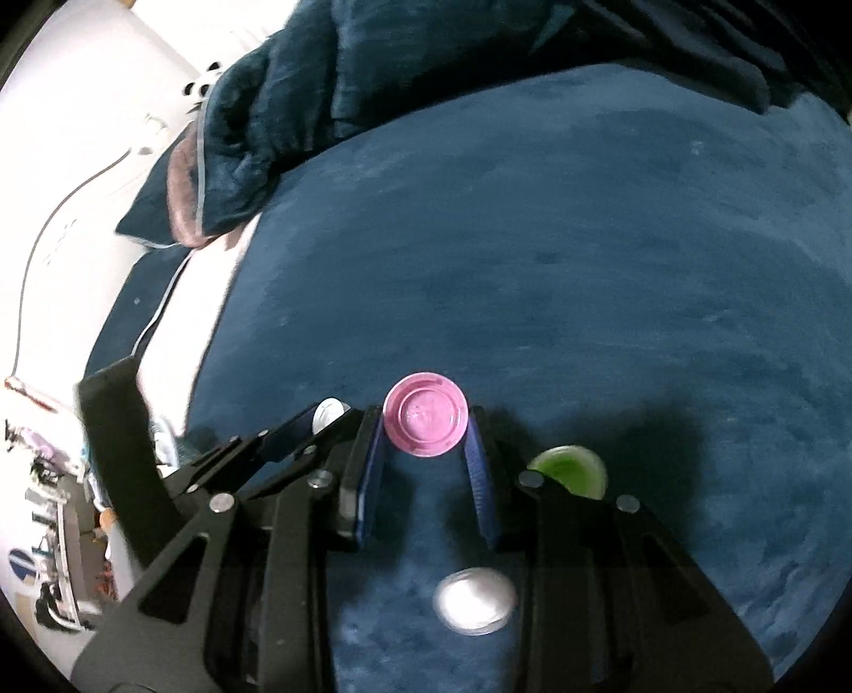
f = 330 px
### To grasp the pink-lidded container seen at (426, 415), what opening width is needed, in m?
I'd put it at 0.032m.

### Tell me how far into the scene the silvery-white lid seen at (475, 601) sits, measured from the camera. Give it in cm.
12.7cm, roughly.

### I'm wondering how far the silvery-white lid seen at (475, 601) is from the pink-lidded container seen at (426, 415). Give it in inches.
approx 4.3in

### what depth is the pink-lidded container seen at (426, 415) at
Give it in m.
That's 0.118m.

